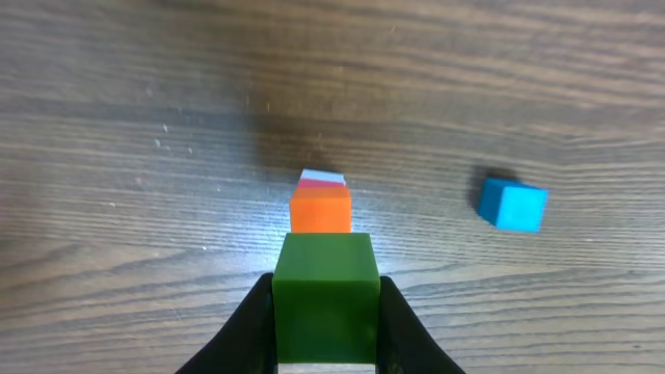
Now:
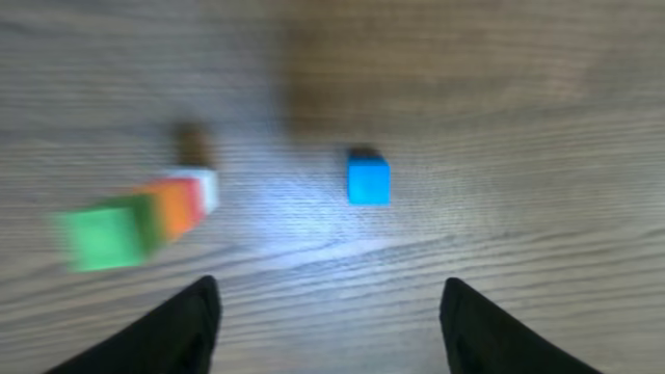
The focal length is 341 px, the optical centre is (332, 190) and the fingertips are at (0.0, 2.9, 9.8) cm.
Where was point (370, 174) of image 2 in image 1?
[525, 197]
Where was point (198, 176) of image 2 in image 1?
[337, 179]
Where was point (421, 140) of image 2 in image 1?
[564, 167]
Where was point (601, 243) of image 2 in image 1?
out of view
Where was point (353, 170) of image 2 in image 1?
[507, 191]
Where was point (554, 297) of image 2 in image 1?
out of view
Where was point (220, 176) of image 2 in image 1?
[346, 181]
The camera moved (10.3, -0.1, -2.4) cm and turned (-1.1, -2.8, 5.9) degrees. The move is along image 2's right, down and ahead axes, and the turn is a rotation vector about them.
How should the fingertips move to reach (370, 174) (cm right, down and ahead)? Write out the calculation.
Same point in image 1: (525, 197)
Lens distortion: small
Without the rotation = (525, 197) rotated by (1.1, 2.8, -5.9) degrees = (547, 169)
Parallax in x = 547 − 370 = 177 px
Pixels from centre = 547 − 332 = 215 px
Depth = (focal length × move right − pixels from centre × move ahead) / parallax = (341 × 10.3 − 215 × (-2.4)) / 177 = (3512.3 − (-516)) / 177 = 4028.3 / 177 = 22.8 cm
Right of the camera = (x − centre x) × depth / focal length = (370 − 332) × 22.8 / 341 = 2.5 cm
Down from the camera = (y − centre y) × depth / focal length = (174 − 190) × 22.8 / 341 = -1.1 cm
From the fingertips = (right, down, depth) − fingertips = (2.5, -1.1, 22.8) − (0.0, 2.9, 9.8) = (2.5, -4.0, 13.0) cm
Between the fingers? no
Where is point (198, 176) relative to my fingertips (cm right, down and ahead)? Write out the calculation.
Same point in image 1: (337, 179)
Lens distortion: small
Without the rotation = (337, 179) rotated by (1.1, 2.8, -5.9) degrees = (352, 171)
Parallax in x = 352 − 198 = 154 px
Pixels from centre = 352 − 332 = 20 px
Depth = (focal length × move right − pixels from centre × move ahead) / parallax = (341 × 10.3 − 20 × (-2.4)) / 154 = (3512.3 − (-48)) / 154 = 3560.3 / 154 = 23.1 cm
Right of the camera = (x − centre x) × depth / focal length = (198 − 332) × 23.1 / 341 = -9.1 cm
Down from the camera = (y − centre y) × depth / focal length = (176 − 190) × 23.1 / 341 = -0.9 cm
From the fingertips = (right, down, depth) − fingertips = (-9.1, -0.9, 23.1) − (0.0, 2.9, 9.8) = (-9.1, -3.8, 13.3) cm
Between the fingers? no
